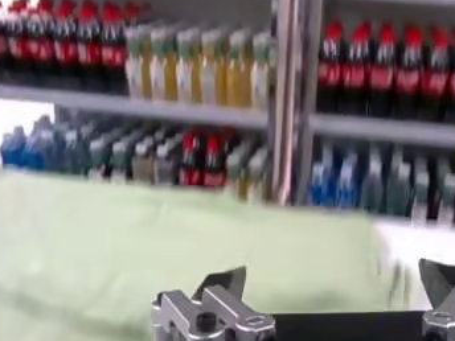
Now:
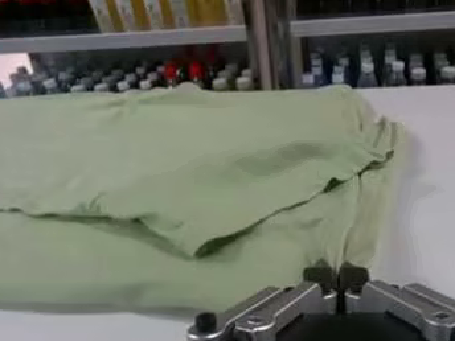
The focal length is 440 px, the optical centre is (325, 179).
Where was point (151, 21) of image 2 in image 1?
[180, 96]
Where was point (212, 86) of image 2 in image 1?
[226, 165]
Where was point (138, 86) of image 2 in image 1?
[155, 150]
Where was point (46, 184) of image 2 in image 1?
[87, 288]
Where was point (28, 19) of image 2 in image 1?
[66, 76]
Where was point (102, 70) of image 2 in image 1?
[122, 128]
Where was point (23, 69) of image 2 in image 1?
[46, 117]
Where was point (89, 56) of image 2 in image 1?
[112, 113]
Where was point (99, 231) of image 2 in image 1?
out of view
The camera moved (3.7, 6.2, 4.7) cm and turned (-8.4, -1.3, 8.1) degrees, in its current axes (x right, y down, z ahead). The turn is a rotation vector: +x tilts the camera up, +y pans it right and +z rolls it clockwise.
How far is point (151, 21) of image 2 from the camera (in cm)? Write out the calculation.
Match in image 1: (180, 96)
Lens distortion: small
Without the rotation = (180, 96) rotated by (8.4, 1.3, -8.1) degrees = (171, 50)
Shift in y = 50 − 21 = 29 px
Pixels from centre = 50 − 179 = -129 px
Depth = (focal length × move down − pixels from centre × move ahead) / shift = (440 × 6.2 − (-129) × 4.7) / 29 = (2728 − (-606.3)) / 29 = 3334.3 / 29 = 115.0 cm
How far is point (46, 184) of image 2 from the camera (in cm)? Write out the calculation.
Match in image 1: (87, 288)
Lens distortion: small
Without the rotation = (87, 288) rotated by (8.4, 1.3, -8.1) degrees = (119, 251)
Shift in x = 119 − 46 = 73 px
Pixels from centre = 119 − 325 = -206 px
Depth = (focal length × move right − pixels from centre × move ahead) / shift = (440 × 3.7 − (-206) × 4.7) / 73 = (1628 − (-968.2)) / 73 = 2596.2 / 73 = 35.6 cm
